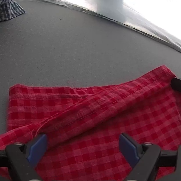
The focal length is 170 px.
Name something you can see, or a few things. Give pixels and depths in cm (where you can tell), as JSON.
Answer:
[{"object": "grey table", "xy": [61, 51], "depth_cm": 28.5}, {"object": "red checked cloth", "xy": [94, 111]}]

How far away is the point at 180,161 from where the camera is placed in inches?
2.76

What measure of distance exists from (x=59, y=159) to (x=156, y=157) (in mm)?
102

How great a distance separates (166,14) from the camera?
426 mm

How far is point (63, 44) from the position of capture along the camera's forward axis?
299 millimetres

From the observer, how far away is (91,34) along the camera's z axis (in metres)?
0.355

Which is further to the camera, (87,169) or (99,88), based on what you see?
(99,88)

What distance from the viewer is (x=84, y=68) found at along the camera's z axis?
0.901 feet

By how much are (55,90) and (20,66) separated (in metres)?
0.073

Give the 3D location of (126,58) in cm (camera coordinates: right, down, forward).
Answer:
(7.7, -6.9, 34.2)

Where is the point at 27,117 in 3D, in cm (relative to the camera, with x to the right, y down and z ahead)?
(-7.1, 2.9, 17.3)

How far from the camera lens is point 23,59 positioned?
24.2 cm

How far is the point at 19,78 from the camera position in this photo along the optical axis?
218 millimetres

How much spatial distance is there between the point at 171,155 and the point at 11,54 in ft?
0.834

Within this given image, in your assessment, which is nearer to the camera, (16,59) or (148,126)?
(148,126)

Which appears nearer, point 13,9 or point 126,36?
point 13,9

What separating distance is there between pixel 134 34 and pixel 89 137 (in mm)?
362

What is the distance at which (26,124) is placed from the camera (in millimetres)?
170
